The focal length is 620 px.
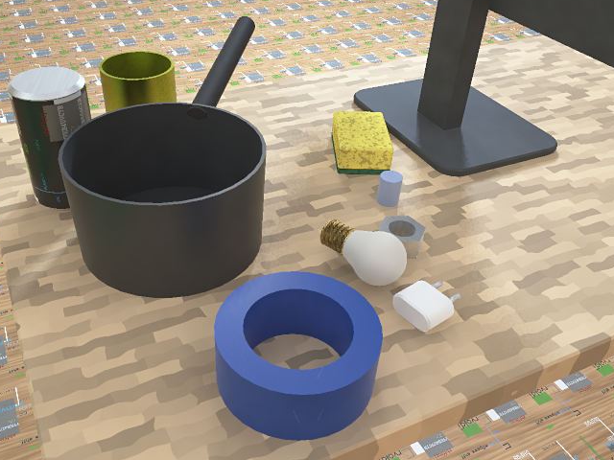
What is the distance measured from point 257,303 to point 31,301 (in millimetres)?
195

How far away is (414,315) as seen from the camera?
48.9 cm

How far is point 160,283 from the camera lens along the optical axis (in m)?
0.493

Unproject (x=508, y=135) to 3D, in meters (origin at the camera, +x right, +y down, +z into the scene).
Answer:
(0.239, -0.112, 0.744)

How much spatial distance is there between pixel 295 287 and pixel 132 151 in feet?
0.789

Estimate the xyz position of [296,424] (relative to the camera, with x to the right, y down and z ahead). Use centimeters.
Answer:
(-0.7, 12.5, 39.4)

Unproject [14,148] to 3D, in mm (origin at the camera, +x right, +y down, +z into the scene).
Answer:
(-327, -92, 678)

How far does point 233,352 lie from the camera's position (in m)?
0.399

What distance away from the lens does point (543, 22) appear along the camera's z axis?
0.615m

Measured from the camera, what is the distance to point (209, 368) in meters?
0.448

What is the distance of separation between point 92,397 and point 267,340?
0.437ft

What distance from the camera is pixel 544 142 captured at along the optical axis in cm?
73.6

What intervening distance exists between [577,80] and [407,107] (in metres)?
0.298

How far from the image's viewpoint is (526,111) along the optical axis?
0.822 meters

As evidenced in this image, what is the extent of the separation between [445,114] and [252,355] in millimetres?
448

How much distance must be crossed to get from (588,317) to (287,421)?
27.8 centimetres

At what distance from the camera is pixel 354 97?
2.658 ft

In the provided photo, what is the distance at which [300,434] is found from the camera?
0.401 m
